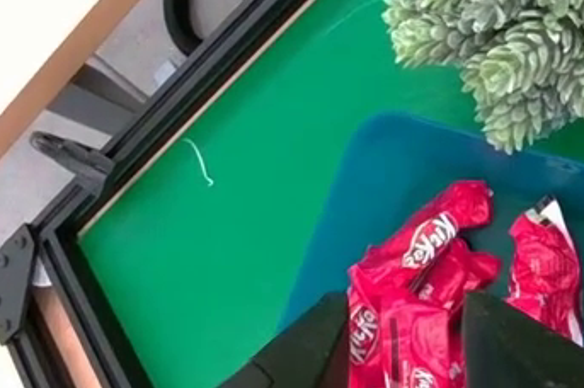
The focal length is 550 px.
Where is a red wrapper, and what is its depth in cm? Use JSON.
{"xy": [543, 286], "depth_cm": 24.4}
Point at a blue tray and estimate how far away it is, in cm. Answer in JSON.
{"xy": [411, 155], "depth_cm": 27.3}
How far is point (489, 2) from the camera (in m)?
0.175
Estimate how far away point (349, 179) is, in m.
0.251
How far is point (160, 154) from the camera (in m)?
0.373
